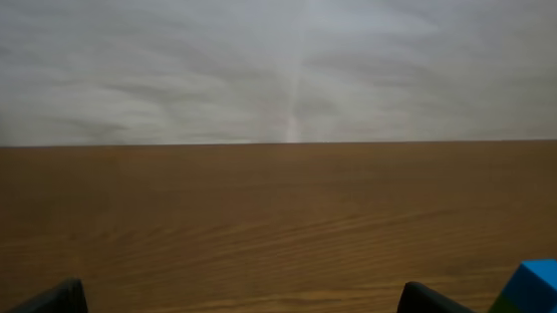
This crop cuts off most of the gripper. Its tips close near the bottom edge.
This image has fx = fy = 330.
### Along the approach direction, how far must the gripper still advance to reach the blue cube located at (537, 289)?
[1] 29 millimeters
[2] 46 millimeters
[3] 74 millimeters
3

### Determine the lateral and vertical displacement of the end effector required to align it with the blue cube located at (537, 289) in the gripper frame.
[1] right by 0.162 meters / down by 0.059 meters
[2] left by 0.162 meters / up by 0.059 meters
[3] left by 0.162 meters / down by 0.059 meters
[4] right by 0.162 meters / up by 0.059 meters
1

